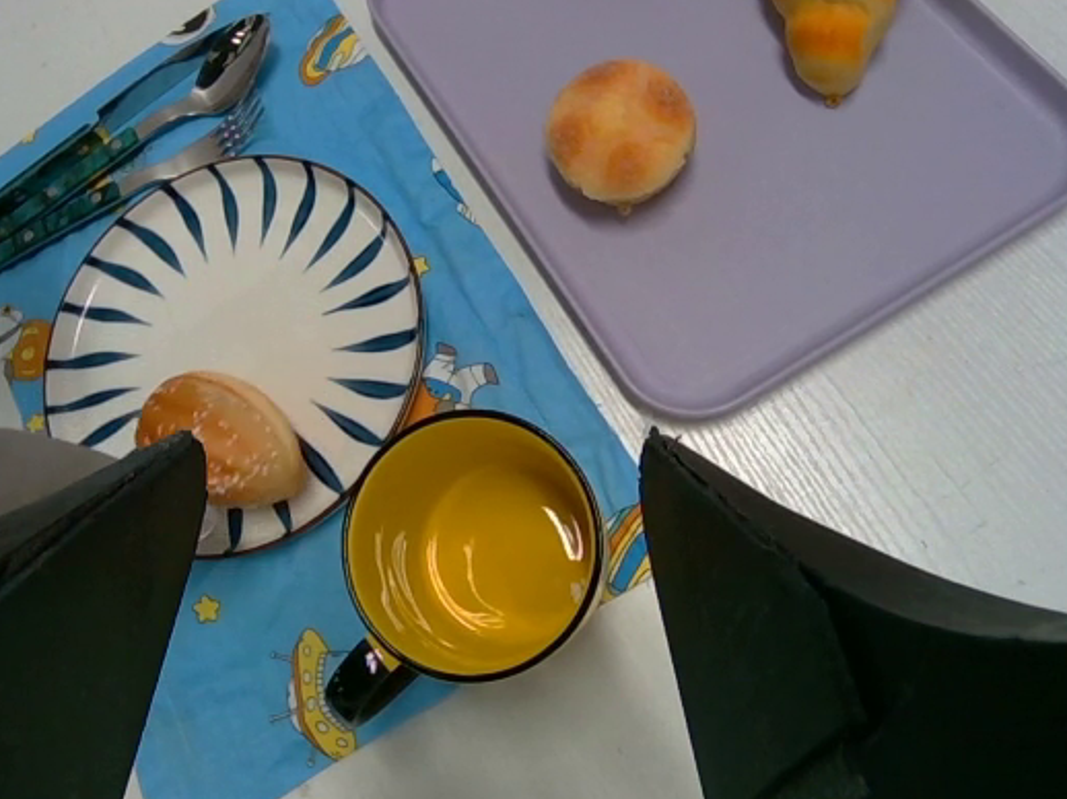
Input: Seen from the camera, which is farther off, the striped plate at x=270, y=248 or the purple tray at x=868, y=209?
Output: The striped plate.
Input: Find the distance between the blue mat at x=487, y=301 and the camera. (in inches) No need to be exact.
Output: Approx. 15 in.
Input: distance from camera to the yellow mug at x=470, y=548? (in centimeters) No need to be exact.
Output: Approx. 34 cm.
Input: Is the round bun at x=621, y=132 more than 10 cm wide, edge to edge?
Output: No.
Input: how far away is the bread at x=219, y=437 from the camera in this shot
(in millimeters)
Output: Approx. 342 mm.
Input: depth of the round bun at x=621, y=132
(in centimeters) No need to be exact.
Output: Approx. 34 cm.
